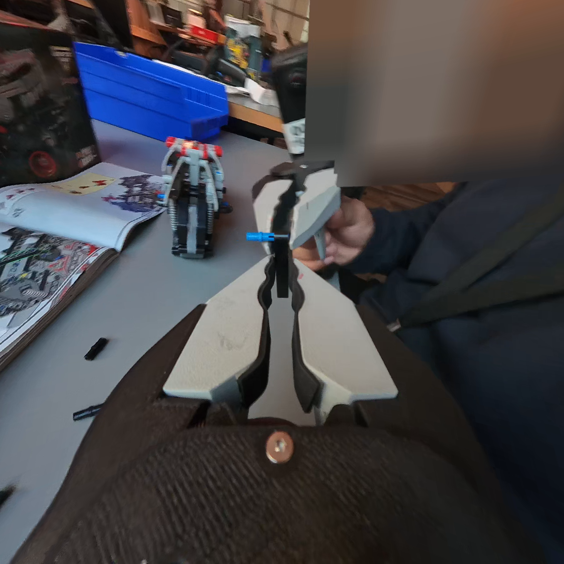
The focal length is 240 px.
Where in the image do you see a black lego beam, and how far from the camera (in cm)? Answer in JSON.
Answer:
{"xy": [282, 274], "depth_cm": 14.6}

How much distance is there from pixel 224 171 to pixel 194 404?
0.469 meters

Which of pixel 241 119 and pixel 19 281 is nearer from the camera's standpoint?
pixel 19 281

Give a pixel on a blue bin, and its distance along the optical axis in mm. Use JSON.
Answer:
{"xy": [146, 88], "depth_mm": 422}

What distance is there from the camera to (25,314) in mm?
163

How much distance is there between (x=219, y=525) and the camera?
4.0 centimetres

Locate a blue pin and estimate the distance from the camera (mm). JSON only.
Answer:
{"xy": [258, 236], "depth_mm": 138}

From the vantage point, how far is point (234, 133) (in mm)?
691

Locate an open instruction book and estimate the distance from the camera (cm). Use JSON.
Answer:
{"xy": [61, 232], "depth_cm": 23.1}

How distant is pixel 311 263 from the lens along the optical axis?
262 millimetres

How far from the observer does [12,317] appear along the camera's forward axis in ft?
0.525

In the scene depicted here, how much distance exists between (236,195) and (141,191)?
0.449 ft

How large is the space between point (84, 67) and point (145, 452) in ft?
2.103

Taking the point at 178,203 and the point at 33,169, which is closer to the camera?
the point at 178,203

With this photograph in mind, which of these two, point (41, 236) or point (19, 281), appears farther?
point (41, 236)

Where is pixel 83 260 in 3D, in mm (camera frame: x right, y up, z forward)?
(-167, 18, 199)

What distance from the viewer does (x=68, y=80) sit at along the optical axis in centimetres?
28.0

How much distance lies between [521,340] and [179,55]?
1286 millimetres

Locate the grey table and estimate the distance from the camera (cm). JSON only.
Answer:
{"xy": [137, 290], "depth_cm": 21.2}

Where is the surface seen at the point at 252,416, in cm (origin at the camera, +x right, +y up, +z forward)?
(-2.0, -9.1, 16.1)

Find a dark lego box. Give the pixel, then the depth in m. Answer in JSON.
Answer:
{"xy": [39, 107], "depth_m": 0.254}

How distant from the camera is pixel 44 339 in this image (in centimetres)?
16.4

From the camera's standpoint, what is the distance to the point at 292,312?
0.238 metres
